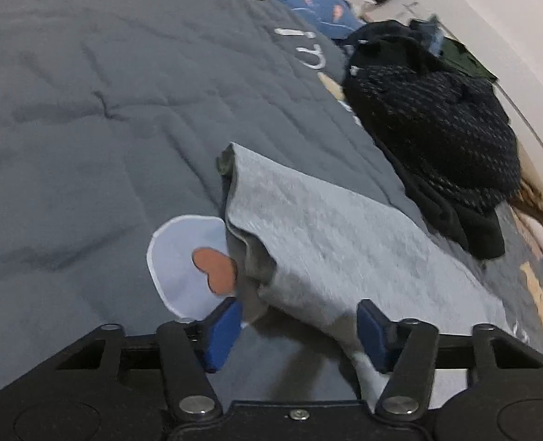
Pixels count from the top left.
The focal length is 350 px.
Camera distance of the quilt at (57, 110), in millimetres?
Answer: 161 mm
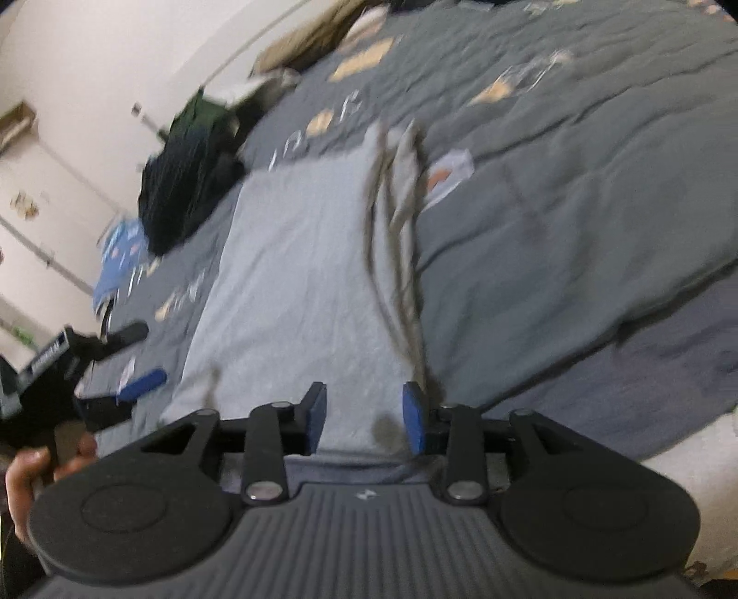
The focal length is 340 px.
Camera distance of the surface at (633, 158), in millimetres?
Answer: 152 mm
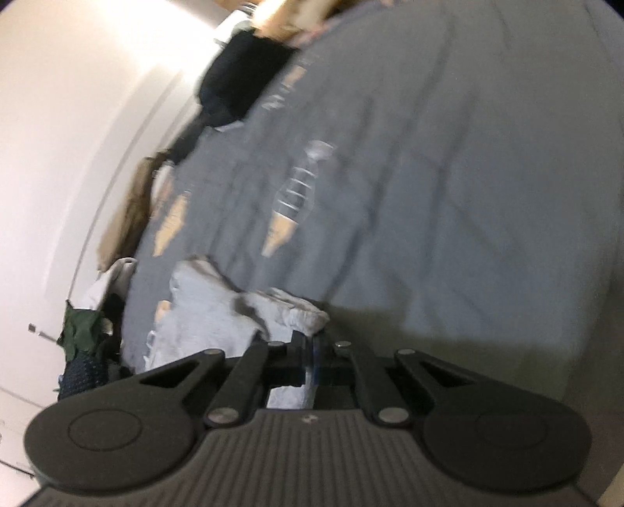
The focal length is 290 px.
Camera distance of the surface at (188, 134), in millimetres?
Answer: 1148 mm
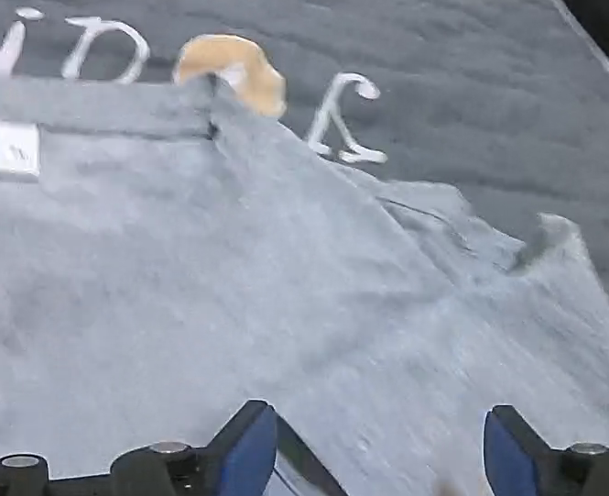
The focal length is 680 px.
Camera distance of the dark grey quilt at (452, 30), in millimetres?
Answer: 506 mm
